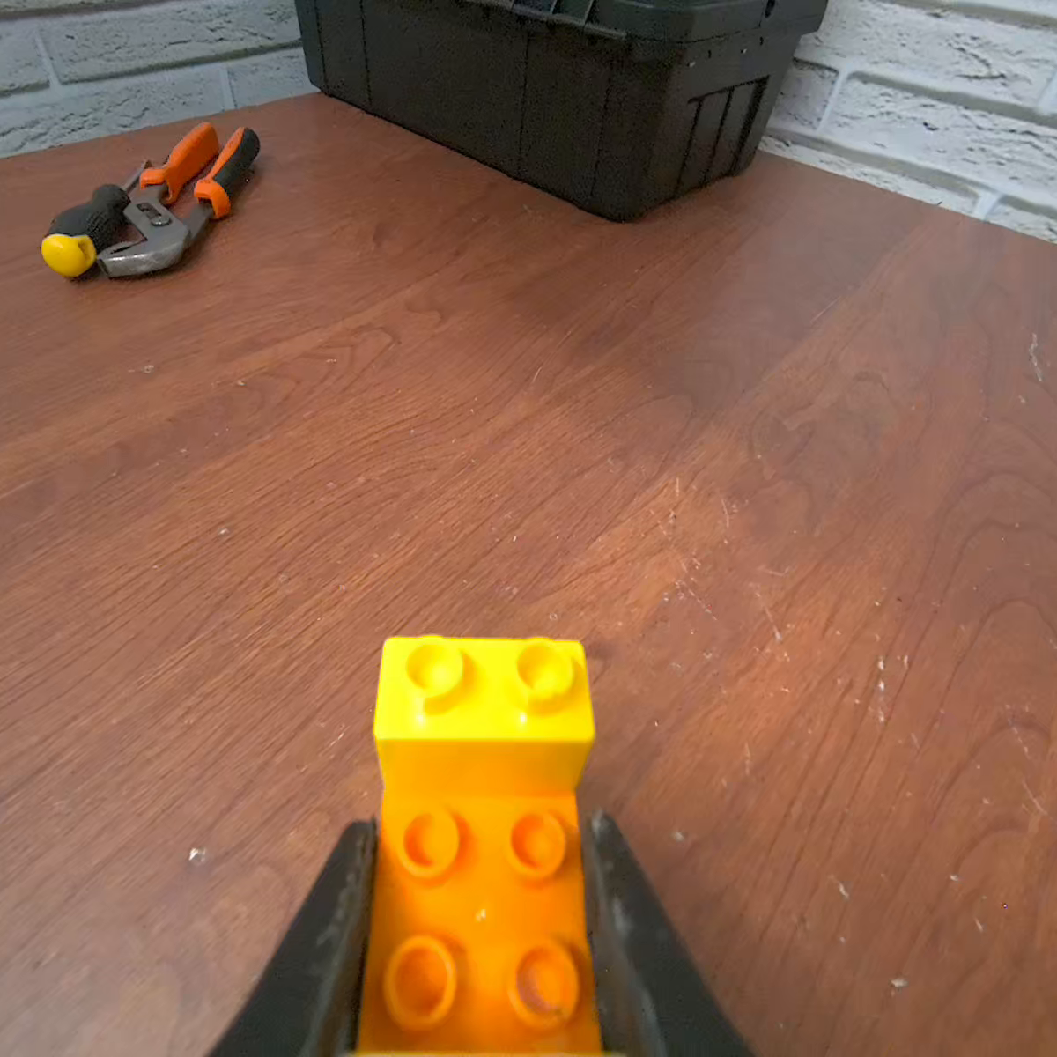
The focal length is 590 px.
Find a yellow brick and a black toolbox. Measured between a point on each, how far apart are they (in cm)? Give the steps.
Yellow brick: at (482, 710), depth ≈ 8.6 cm
Black toolbox: at (611, 100), depth ≈ 36.6 cm
Offset across the image ≈ 27.7 cm
Depth offset = 36.6 − 8.6 = 28.0 cm
Straight-line distance = √(offset across the image² + depth offset²) = √(27.7² + 28.0²) = 39.4 cm
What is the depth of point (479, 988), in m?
0.08
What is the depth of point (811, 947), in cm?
14.0
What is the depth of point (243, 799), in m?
0.15
